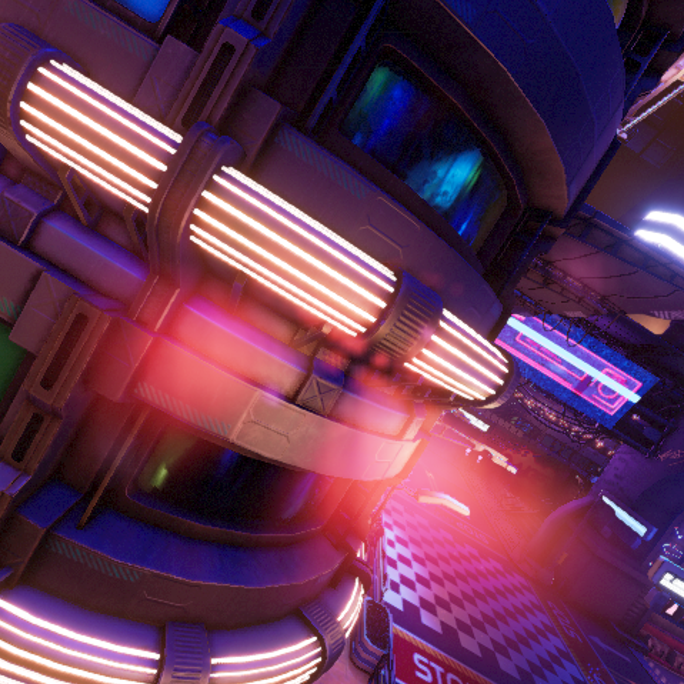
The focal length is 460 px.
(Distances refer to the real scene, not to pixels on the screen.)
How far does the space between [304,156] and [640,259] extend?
7628 mm

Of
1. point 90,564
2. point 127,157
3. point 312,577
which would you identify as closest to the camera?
point 127,157

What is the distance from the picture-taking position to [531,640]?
20.8m

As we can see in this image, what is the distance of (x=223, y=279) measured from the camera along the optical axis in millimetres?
4879

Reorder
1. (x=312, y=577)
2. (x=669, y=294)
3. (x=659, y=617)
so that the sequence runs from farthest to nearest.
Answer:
(x=659, y=617)
(x=669, y=294)
(x=312, y=577)

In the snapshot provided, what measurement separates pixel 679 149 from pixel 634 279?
8192cm

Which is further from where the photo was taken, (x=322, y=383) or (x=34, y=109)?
(x=322, y=383)

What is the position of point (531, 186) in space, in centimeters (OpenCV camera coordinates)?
(263, -214, 629)

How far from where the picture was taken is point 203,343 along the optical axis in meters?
4.86

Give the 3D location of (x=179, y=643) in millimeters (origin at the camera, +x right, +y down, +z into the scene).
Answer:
(-1781, 3323, 4979)

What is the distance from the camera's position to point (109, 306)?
14.7ft

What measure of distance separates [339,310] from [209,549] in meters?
3.55

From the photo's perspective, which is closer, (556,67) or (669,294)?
(556,67)

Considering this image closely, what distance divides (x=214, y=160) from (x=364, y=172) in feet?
5.93

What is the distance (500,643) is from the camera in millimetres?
19036

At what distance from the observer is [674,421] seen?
2839cm

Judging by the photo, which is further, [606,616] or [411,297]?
[606,616]

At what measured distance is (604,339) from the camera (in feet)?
89.1

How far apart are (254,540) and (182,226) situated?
4.17 meters

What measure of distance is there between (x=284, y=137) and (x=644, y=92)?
650 cm

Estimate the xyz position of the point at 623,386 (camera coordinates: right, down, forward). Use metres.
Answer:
(17.53, 2.79, 27.57)

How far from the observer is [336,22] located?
4.69 m

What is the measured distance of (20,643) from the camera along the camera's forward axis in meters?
4.35
